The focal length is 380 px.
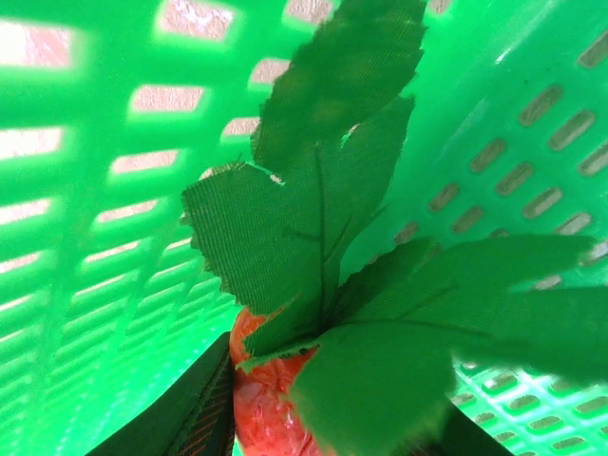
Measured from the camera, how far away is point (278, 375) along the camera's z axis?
0.264 feet

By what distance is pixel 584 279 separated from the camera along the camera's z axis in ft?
0.25

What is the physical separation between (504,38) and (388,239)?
0.155 feet

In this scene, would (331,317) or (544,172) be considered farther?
(331,317)

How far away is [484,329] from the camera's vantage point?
0.234 feet

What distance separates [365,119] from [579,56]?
0.04 meters

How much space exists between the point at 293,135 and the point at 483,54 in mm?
39

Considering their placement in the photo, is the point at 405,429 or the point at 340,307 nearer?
the point at 405,429

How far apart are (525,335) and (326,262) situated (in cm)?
4.1

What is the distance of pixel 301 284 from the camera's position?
0.08 meters

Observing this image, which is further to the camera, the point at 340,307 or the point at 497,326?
the point at 340,307

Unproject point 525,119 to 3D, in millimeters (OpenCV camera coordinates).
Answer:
(43, -20, 71)

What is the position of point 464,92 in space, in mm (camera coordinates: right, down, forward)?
(32, -26, 73)

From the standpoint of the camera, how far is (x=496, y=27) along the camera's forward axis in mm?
67

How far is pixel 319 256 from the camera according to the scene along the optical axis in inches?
3.24

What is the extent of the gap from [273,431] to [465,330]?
0.150 ft

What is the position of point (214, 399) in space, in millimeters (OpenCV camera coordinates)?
(-18, 35, 74)

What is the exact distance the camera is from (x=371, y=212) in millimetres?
84

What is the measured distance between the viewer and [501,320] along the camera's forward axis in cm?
7.1

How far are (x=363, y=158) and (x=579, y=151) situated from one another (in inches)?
1.55

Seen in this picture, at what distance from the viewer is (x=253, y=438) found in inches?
3.25
